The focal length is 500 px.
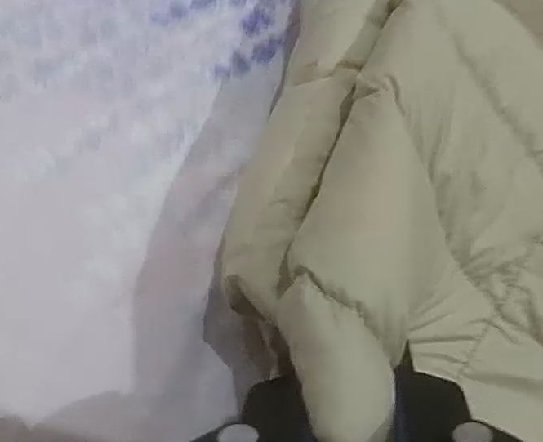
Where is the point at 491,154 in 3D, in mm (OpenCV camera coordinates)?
(75, -23, 159)

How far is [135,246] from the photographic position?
5.27 inches

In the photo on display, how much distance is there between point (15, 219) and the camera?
12.1cm

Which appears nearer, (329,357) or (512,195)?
(329,357)

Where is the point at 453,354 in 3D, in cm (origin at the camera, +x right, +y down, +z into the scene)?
(5.5, 4.1, 14.2)

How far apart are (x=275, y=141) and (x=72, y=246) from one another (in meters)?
0.062

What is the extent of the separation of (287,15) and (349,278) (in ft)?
0.422

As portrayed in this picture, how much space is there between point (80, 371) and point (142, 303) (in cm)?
2.5

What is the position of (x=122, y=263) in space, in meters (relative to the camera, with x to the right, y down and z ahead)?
(-0.040, 0.011, 0.131)

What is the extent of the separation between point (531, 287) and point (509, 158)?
0.047m

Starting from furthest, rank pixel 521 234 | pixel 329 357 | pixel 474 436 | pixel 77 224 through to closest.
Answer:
1. pixel 521 234
2. pixel 77 224
3. pixel 329 357
4. pixel 474 436

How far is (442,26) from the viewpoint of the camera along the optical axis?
160 millimetres

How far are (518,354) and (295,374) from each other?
88 millimetres

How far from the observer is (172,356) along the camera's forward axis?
0.423 ft

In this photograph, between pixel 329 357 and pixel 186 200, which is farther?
pixel 186 200

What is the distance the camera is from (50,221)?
0.125 meters

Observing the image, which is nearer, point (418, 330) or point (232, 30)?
point (418, 330)

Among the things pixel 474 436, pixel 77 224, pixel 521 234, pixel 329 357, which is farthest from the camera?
pixel 521 234

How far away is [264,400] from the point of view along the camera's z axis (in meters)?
0.093

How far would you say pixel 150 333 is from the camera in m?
0.128

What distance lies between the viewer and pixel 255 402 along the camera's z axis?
0.304ft

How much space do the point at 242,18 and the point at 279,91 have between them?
0.034 m

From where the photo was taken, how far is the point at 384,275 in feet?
0.350
